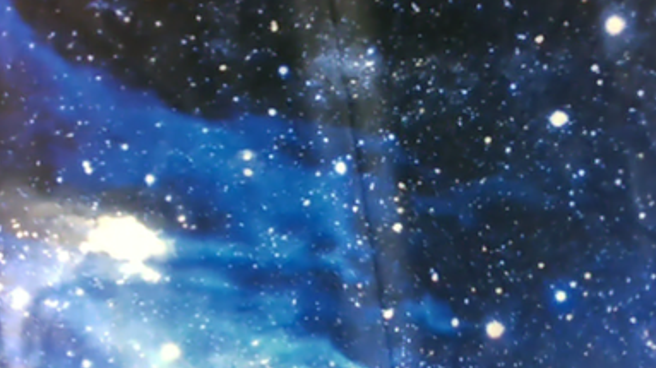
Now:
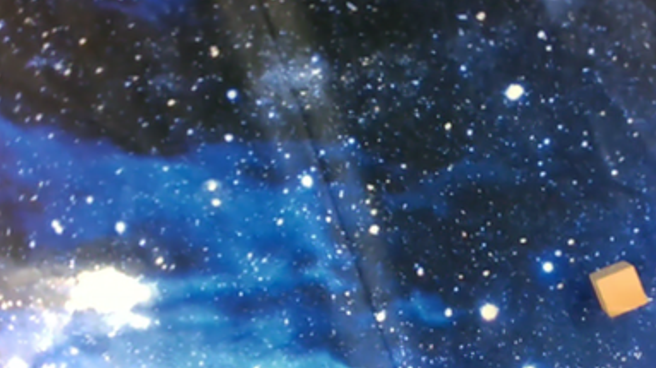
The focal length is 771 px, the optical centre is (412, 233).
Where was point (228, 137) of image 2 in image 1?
[272, 112]
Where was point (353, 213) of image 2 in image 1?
[380, 207]
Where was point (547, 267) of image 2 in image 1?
[559, 296]
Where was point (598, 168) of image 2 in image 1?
[627, 208]
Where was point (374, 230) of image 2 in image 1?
[397, 227]
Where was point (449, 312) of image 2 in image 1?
[456, 322]
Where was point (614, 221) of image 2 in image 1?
[633, 263]
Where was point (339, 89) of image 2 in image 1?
[389, 85]
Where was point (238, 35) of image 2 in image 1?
[301, 14]
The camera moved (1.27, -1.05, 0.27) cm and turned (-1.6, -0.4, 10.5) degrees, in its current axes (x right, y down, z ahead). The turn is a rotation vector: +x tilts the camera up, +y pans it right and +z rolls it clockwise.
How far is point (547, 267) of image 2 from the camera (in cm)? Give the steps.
Match in image 1: (559, 296)
Lens distortion: small
Without the rotation = (559, 296) rotated by (1.6, 0.4, -10.5) degrees = (571, 246)
Parallax in x = 571 - 547 = 24 px
Pixels from centre = 571 - 412 = 159 px
Depth = (focal length × move right - pixels from centre × move ahead) / parallax = (771 × 1.27 - 159 × 0.27) / 24 = (979.17 - 42.93) / 24 = 936.24 / 24 = 39.0 cm
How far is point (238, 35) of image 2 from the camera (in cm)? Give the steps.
Match in image 1: (301, 14)
Lens distortion: small
Without the rotation = (301, 14) rotated by (1.6, 0.4, -10.5) degrees = (265, 15)
Parallax in x = 265 - 238 = 27 px
Pixels from centre = 265 - 412 = -147 px
Depth = (focal length × move right - pixels from centre × move ahead) / parallax = (771 × 1.27 - (-147) × 0.27) / 27 = (979.17 - (-39.69)) / 27 = 1018.86 / 27 = 37.7 cm
